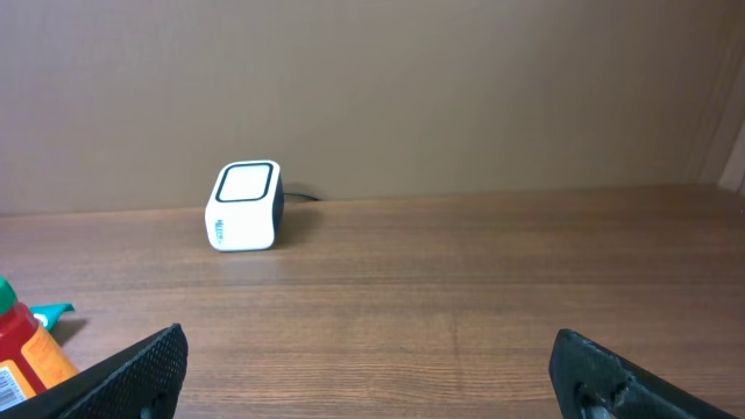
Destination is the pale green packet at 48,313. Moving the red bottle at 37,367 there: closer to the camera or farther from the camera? Farther
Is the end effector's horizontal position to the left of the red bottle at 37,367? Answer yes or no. No
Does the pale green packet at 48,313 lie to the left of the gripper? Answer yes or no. Yes
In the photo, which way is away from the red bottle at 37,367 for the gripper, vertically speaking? Up
